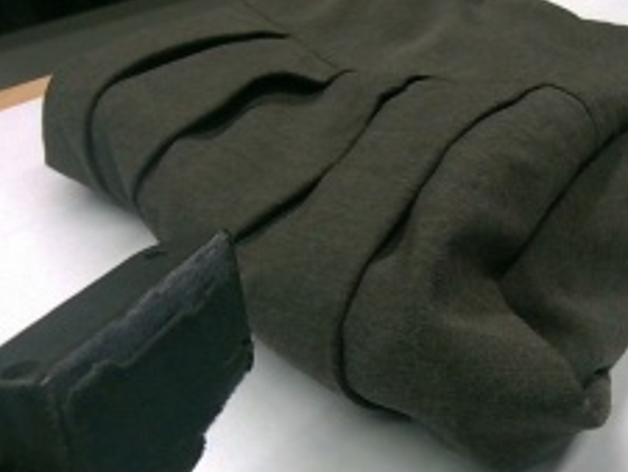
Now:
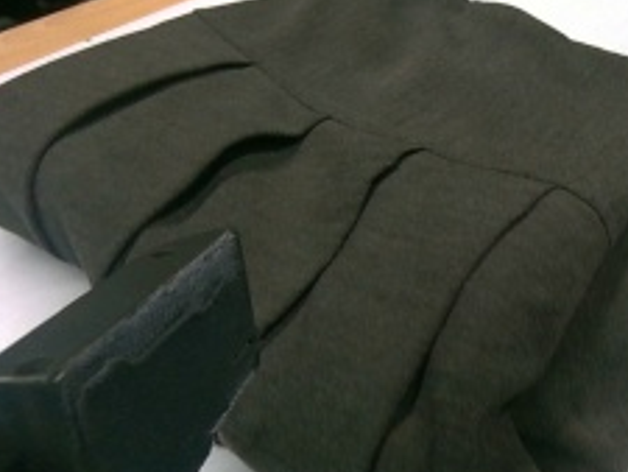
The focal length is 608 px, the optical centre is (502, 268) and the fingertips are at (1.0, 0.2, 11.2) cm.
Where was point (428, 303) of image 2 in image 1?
[416, 163]
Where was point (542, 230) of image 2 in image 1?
[528, 111]
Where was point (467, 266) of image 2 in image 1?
[455, 132]
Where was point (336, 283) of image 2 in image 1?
[339, 170]
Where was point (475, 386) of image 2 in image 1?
[450, 209]
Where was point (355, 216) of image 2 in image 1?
[363, 125]
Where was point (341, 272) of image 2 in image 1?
[345, 161]
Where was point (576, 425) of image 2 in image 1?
[563, 299]
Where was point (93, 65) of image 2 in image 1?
[151, 35]
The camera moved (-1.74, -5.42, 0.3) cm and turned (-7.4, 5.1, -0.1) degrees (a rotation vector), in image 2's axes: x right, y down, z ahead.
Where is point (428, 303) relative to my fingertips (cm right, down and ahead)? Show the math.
Match in image 1: (416, 163)
Lens distortion: small
Without the rotation = (416, 163) rotated by (7.4, -5.1, 0.1) degrees = (356, 77)
Parallax in y = 77 - 303 = -226 px
Pixels from centre = 77 - 268 = -191 px
Depth = (focal length * move down - pixels from centre * move ahead) / parallax = (608 * (-5.42) - (-191) * 0.3) / (-226) = (-3295.36 - (-57.3)) / (-226) = -3238.06 / (-226) = 14.3 cm
Right of the camera = (x - centre x) * depth / focal length = (428 - 502) * 14.3 / 608 = -1.7 cm
Down from the camera = (y - centre y) * depth / focal length = (303 - 268) * 14.3 / 608 = 0.8 cm
Offset = (right, down, depth) - fingertips = (-1.7, 0.8, 14.3) - (1.0, 0.2, 11.2) = (-2.7, 0.6, 3.1) cm
Between the fingers? no
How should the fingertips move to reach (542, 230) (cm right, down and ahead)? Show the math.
Match in image 1: (528, 111)
Lens distortion: small
Without the rotation = (528, 111) rotated by (7.4, -5.1, 0.1) degrees = (474, 24)
Parallax in y = 24 - 230 = -206 px
Pixels from centre = 24 - 268 = -244 px
Depth = (focal length * move down - pixels from centre * move ahead) / parallax = (608 * (-5.42) - (-244) * 0.3) / (-206) = (-3295.36 - (-73.2)) / (-206) = -3222.16 / (-206) = 15.6 cm
Right of the camera = (x - centre x) * depth / focal length = (542 - 502) * 15.6 / 608 = 1.0 cm
Down from the camera = (y - centre y) * depth / focal length = (230 - 268) * 15.6 / 608 = -1.0 cm
Offset = (right, down, depth) - fingertips = (1.0, -1.0, 15.6) - (1.0, 0.2, 11.2) = (0.0, -1.2, 4.4) cm
Between the fingers? no
